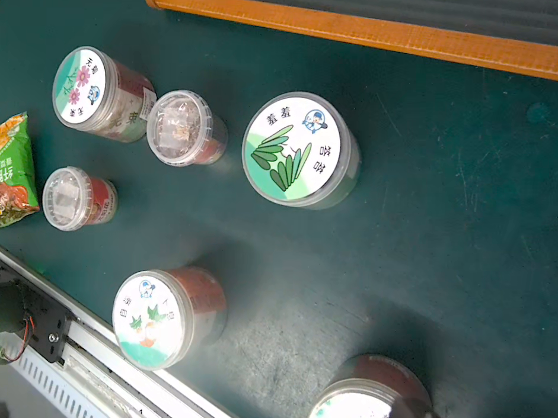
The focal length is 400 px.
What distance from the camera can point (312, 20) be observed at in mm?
388

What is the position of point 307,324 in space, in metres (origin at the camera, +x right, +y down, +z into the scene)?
(0.023, 0.102, 0.399)

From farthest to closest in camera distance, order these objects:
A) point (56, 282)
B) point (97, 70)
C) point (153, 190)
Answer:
point (56, 282)
point (153, 190)
point (97, 70)

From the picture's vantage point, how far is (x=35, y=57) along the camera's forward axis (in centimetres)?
54.2

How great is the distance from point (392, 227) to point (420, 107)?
0.101 meters

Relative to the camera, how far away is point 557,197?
353 millimetres

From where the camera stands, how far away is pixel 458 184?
0.372 m

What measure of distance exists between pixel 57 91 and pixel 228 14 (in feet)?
0.673

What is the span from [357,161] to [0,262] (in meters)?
0.516

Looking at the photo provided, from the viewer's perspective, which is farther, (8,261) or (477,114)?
(8,261)

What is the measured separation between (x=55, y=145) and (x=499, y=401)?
554 mm

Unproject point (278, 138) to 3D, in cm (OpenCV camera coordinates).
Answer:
(-0.3, -5.3, 32.6)

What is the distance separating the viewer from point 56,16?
533 mm

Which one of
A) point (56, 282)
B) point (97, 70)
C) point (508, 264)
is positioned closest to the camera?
point (508, 264)

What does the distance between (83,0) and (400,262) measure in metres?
0.516

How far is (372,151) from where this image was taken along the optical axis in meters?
0.393

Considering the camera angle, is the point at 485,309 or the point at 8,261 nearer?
the point at 485,309

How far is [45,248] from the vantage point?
50.8 centimetres

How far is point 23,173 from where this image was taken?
0.494 m

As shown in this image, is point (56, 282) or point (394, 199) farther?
point (56, 282)

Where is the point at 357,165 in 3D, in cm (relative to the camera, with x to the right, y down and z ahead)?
(6.3, -3.5, 36.5)

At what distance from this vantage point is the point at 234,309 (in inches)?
16.60

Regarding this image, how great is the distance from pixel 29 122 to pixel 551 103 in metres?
0.606
